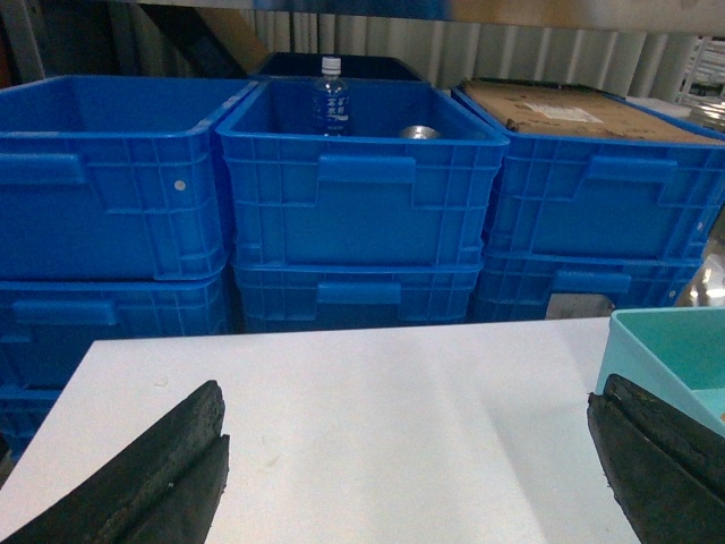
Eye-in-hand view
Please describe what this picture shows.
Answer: The picture shows a white work surface viewed between two dark gripper fingers, with a green container at the right and stacked blue plastic crates behind it, one of which holds a clear bottle.
Along the optical axis, what's the offset from the surface at 53,489 to the surface at 207,67?
Answer: Approximately 83.8 centimetres.
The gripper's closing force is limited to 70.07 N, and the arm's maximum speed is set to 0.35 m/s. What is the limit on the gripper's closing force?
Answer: 70.07 N
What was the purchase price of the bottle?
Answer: The photo cannot reveal that.
